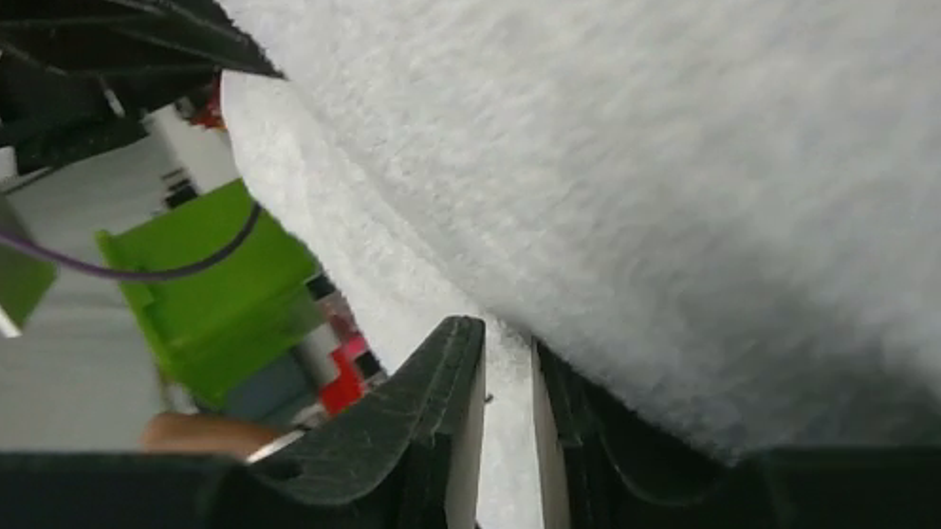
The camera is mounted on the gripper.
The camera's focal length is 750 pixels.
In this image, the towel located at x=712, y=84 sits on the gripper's right.
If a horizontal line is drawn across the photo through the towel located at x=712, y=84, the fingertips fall below it.
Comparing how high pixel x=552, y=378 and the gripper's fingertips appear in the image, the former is lower.
